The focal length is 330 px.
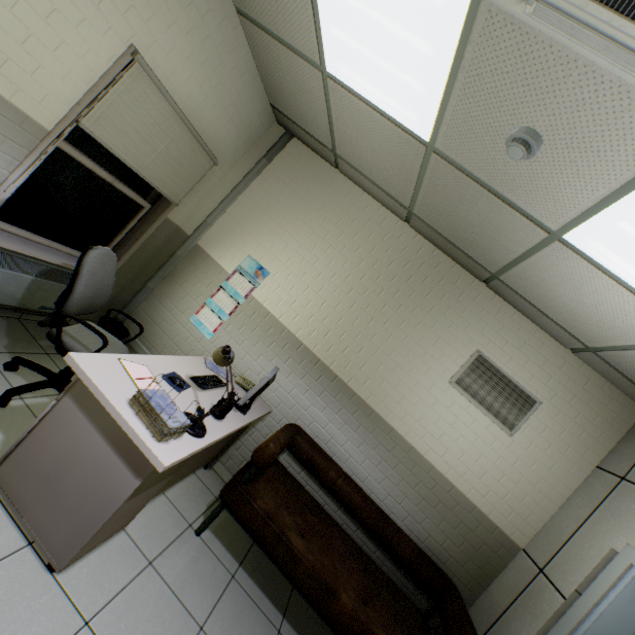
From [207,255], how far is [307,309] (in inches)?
52.9

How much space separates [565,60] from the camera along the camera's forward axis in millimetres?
1272

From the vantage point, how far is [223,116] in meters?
3.30

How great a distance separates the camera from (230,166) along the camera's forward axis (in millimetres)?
3847

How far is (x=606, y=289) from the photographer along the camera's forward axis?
212cm

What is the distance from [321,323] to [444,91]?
7.39 feet

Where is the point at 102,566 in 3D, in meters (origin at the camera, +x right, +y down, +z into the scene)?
(-1.24, 1.44, 1.92)

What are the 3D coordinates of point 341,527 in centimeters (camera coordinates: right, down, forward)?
(23, 204, 321)

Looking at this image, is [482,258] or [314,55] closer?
[314,55]

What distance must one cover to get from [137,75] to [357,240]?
231 cm

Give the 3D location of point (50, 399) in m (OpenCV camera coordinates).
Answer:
(-2.11, 0.65, 2.62)

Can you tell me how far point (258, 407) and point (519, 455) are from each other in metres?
2.51

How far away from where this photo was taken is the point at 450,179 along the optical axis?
238 cm

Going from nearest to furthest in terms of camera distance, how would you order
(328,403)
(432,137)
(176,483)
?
(432,137) < (176,483) < (328,403)

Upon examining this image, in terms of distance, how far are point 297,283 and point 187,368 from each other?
4.83ft

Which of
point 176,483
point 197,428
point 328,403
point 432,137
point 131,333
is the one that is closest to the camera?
point 197,428

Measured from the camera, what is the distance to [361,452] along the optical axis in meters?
3.29

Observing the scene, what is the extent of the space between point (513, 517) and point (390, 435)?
4.21 feet

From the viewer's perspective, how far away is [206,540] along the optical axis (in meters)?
2.63

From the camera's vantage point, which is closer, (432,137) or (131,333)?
(432,137)

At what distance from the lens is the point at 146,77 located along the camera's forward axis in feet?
8.08

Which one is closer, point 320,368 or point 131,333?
point 320,368

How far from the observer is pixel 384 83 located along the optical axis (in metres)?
2.09
